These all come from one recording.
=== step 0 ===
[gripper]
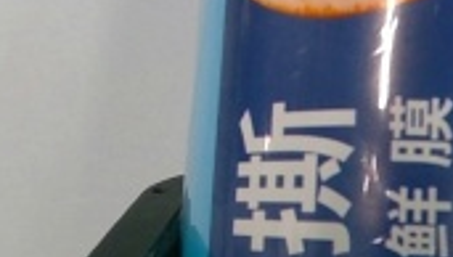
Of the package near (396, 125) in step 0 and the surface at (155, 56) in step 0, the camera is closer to the package near (396, 125) in step 0.
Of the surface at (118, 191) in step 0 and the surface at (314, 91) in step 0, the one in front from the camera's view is the surface at (314, 91) in step 0.
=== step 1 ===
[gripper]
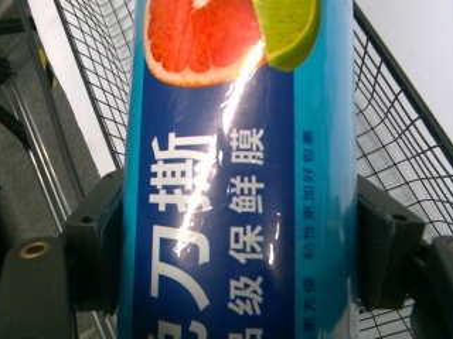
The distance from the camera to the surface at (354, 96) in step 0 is 6.2 centimetres.
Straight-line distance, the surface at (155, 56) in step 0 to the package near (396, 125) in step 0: 10.4 centimetres.
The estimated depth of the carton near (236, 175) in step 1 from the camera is 6.3 centimetres.
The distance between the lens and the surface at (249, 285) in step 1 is 6.1 centimetres.
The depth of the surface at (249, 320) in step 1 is 6.1 centimetres.
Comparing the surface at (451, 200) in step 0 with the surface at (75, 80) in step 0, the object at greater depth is the surface at (75, 80) in step 0.
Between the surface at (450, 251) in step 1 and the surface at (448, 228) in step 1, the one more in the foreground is the surface at (450, 251) in step 1.
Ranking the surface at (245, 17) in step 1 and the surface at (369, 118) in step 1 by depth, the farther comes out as the surface at (369, 118) in step 1.
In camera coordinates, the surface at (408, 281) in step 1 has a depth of 7.5 centimetres.
